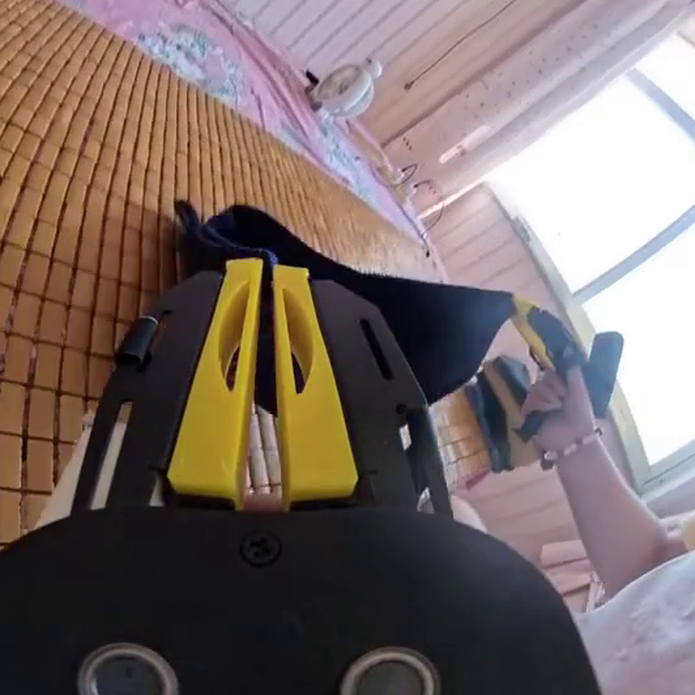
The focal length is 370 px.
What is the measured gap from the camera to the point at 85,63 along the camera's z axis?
0.338m

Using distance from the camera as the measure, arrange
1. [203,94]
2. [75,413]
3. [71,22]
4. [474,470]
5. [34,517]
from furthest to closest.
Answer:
1. [474,470]
2. [203,94]
3. [71,22]
4. [75,413]
5. [34,517]

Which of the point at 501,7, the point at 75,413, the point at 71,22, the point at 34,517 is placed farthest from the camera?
the point at 501,7

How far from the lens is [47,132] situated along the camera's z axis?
26.9cm

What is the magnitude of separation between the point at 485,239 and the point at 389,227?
3.284ft

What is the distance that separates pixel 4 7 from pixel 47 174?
379mm

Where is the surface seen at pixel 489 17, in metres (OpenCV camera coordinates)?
(0.952, -1.816, 1.519)

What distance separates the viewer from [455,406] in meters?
0.928

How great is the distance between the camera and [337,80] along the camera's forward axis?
1136 mm

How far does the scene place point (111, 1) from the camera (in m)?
0.439

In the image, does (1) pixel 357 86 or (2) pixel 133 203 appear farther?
(1) pixel 357 86

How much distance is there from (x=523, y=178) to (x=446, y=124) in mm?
590

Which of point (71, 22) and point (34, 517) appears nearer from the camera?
point (34, 517)

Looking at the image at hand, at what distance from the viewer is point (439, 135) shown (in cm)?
204.1

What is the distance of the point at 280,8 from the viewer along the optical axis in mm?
1233

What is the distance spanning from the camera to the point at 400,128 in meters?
2.151

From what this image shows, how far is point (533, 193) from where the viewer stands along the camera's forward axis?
6.313 feet

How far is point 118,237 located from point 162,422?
34.6cm

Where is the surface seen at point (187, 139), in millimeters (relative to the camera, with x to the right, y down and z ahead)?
(-255, -332, 491)

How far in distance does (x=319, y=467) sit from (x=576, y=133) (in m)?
2.465

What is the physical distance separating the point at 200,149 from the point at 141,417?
0.592m

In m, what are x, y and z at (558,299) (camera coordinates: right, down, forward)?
(1.061, -0.186, 1.711)

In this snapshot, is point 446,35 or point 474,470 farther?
point 446,35
